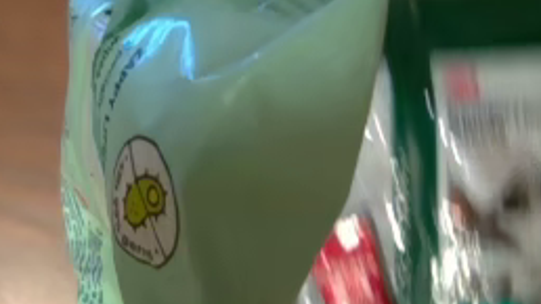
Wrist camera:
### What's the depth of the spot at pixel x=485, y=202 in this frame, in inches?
Around 12.9 in.

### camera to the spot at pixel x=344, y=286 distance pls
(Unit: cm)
Around 32.9 cm.

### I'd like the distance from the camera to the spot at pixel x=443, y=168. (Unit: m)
Around 0.326 m.

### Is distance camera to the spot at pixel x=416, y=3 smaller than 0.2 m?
No.

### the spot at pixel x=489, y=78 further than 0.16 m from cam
Yes.

